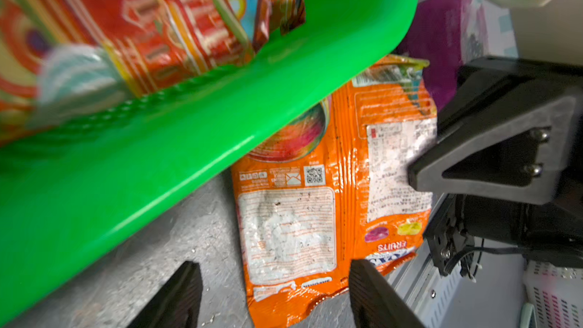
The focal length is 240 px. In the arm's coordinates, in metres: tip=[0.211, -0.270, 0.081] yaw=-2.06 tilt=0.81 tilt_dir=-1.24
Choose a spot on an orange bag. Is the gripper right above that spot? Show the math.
Orange bag: at (313, 219)
Spot straight below the gripper: (206, 233)
Gap right in the image ≈ 0.053 m
Gap up in the image ≈ 0.008 m
Image right, in the arm's axes = (cos(yaw), sin(yaw)) = (cos(-2.06), sin(-2.06)) = (-0.470, -0.883)
Image up, in the arm's axes = (-sin(yaw), cos(yaw)) = (0.883, -0.470)
Move = gap right × image right + gap up × image up = 0.053 × (-0.470, -0.883) + 0.008 × (0.883, -0.470) = (-0.018, -0.051) m
New position = tip + move = (0.211, -0.270) + (-0.018, -0.051) = (0.193, -0.321) m
Length of the move = √((-0.018)² + (-0.051)²) = 0.054 m
Lined up (within 0.02 m)? 0.054 ≥ 0.02, so no
